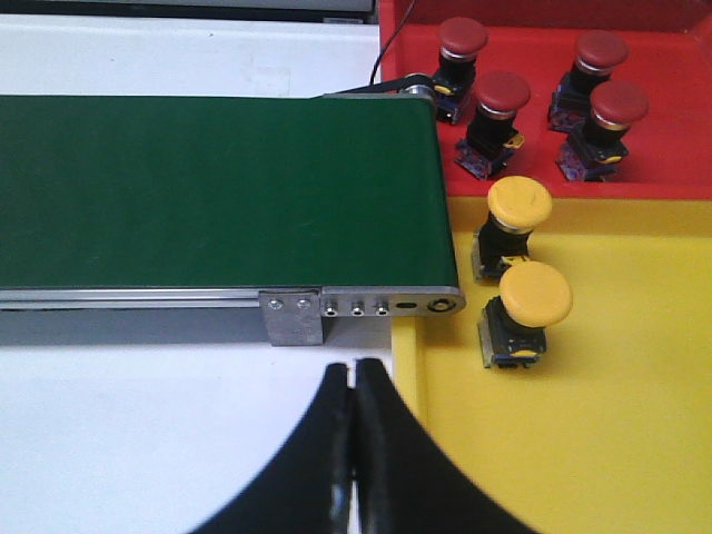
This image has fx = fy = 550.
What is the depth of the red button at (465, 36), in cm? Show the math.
True size ≈ 3.6 cm
Edges: (438, 36), (487, 36)
Size in pixels = 487 − 438 = 49 px
Depth = focal length × true size ÷ size in pixels = 550 × 3.6 ÷ 49 = 40.4 cm
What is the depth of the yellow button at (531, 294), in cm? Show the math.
True size ≈ 3.6 cm
Edges: (501, 294), (571, 294)
Size in pixels = 571 − 501 = 70 px
Depth = focal length × true size ÷ size in pixels = 550 × 3.6 ÷ 70 = 28.3 cm
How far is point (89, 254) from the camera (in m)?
0.303
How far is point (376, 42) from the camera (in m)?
0.523
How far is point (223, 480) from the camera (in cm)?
31.0
